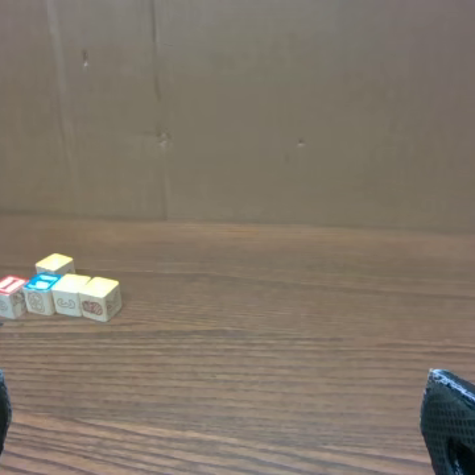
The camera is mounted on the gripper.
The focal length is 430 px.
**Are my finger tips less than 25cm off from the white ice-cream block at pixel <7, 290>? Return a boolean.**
false

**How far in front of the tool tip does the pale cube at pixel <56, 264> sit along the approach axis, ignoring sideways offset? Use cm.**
About 34.4cm along the axis.

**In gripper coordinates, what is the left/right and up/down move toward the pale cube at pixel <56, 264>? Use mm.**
To line the gripper up with the pale cube at pixel <56, 264> in its own frame, it should move 175mm to the left and 154mm down.

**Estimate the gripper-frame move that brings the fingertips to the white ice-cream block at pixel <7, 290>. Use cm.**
Shift 20.7cm to the left, 15.5cm down and 29.0cm forward.

